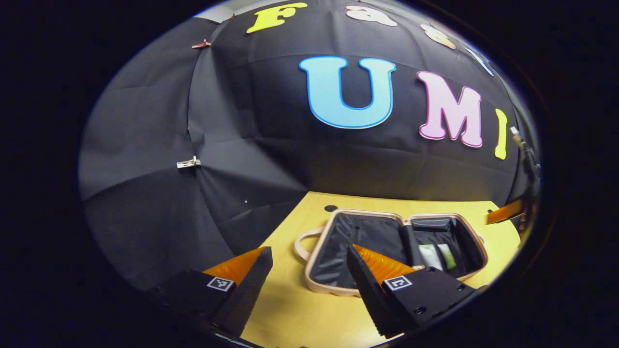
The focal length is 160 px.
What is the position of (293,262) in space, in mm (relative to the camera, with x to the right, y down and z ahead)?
(-40, 250, 343)

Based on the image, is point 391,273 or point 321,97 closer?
point 391,273

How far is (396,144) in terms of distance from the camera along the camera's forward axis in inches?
18.90

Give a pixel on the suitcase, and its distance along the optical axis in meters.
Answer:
[333, 287], 0.220 meters

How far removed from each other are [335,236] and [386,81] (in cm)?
56.8

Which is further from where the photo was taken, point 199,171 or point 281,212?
point 281,212

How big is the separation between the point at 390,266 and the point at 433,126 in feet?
1.81

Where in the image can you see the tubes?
[436, 256]

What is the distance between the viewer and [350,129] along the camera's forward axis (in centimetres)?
49.1

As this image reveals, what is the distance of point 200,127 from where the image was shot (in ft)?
1.61

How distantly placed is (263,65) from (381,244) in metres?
0.77

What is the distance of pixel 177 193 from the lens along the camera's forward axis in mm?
410

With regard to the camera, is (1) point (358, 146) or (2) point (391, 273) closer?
(2) point (391, 273)

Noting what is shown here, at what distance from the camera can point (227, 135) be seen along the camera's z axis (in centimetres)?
57.4

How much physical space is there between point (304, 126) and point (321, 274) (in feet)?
1.70

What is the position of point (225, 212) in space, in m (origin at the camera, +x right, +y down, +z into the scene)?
(-0.365, 0.179, 0.591)

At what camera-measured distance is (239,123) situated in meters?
0.57

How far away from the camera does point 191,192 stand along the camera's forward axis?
1.542 feet

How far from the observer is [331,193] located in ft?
2.39
